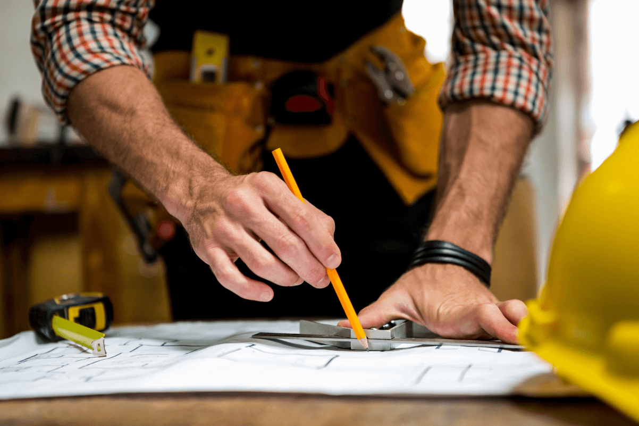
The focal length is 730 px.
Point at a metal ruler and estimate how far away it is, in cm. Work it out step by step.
Location: (378, 337)
Opposite edges: (253, 335), (524, 347)
Apparent size = √((524 − 253)² + (347 − 335)²) = 271 px
Real size ≈ 21.3 cm
Distance = focal length × real size / apparent size = 730 × 21.3 / 271 = 57.4 cm
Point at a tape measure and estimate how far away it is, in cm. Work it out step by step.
Location: (74, 319)
Opposite edges: (28, 317), (112, 321)
Apparent size = √((112 − 28)² + (321 − 317)²) = 84 px
Real size ≈ 7.3 cm
Distance = focal length × real size / apparent size = 730 × 7.3 / 84 = 63.4 cm
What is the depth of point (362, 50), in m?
0.86
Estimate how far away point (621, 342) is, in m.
0.40
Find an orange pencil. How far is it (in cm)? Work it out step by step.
Location: (330, 272)
Opposite edges: (277, 150), (367, 349)
Apparent size = √((367 − 277)² + (349 − 150)²) = 218 px
Real size ≈ 16.9 cm
Distance = focal length × real size / apparent size = 730 × 16.9 / 218 = 56.6 cm
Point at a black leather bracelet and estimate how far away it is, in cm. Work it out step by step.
Location: (452, 258)
Opposite edges: (415, 250), (490, 268)
Apparent size = √((490 − 415)² + (268 − 250)²) = 77 px
Real size ≈ 7.1 cm
Distance = focal length × real size / apparent size = 730 × 7.1 / 77 = 67.3 cm
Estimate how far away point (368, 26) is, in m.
0.87
